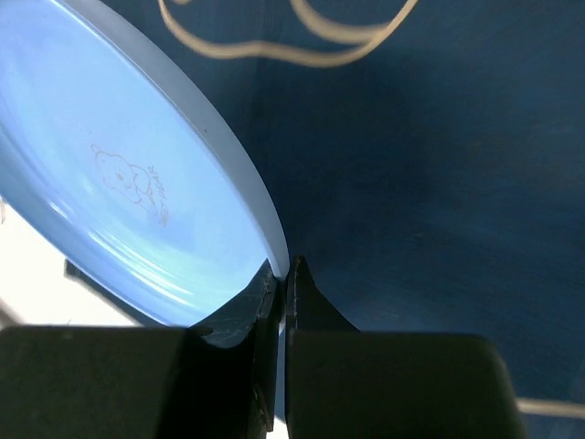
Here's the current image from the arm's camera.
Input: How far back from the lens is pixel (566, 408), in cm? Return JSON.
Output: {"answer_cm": 17.0}
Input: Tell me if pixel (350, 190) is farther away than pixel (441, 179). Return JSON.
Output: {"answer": true}
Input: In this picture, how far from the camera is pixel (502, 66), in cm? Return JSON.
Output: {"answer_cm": 16.1}
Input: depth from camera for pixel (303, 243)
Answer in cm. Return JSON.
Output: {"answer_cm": 23.5}
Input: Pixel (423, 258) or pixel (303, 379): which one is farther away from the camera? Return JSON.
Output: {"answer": "pixel (423, 258)"}
